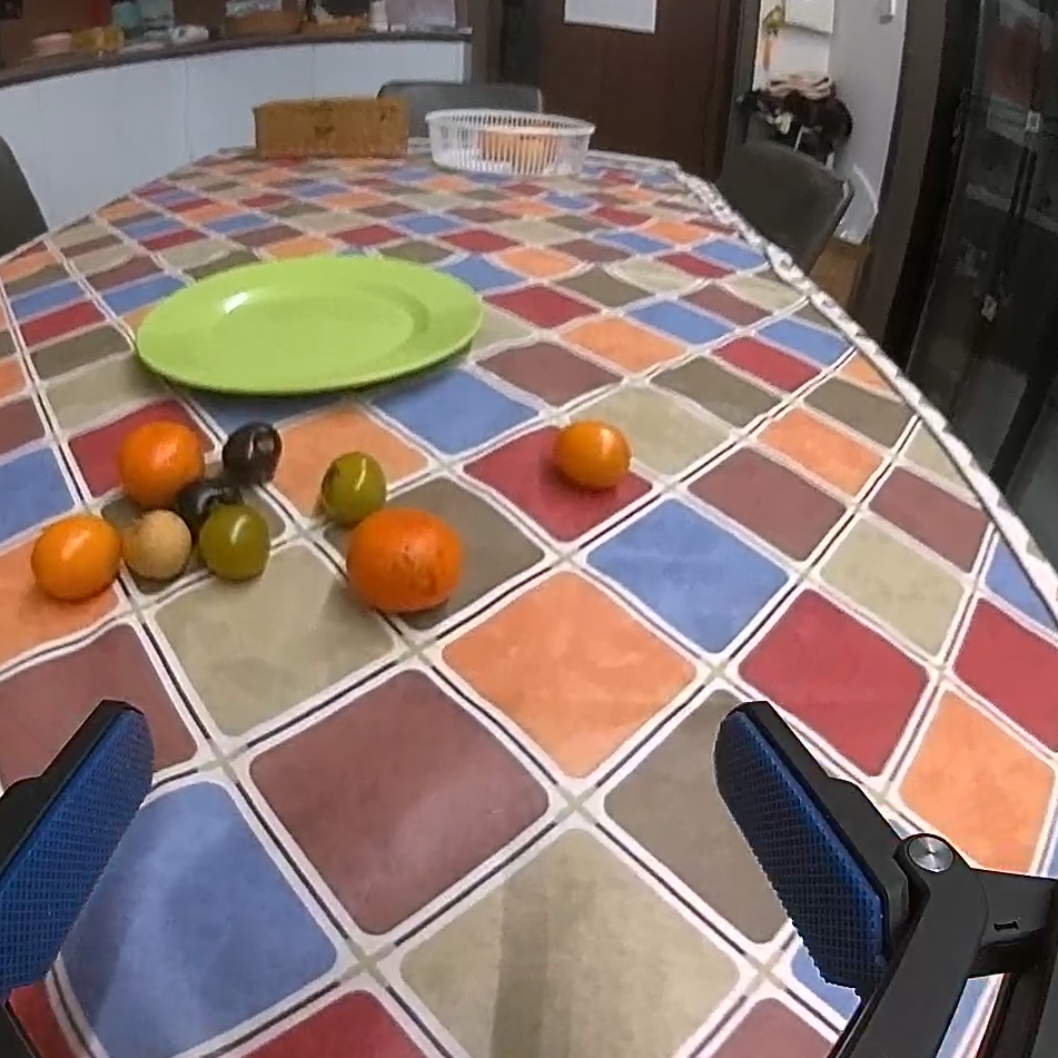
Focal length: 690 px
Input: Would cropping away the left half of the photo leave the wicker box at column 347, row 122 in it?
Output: no
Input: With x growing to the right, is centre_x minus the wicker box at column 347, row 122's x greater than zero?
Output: yes
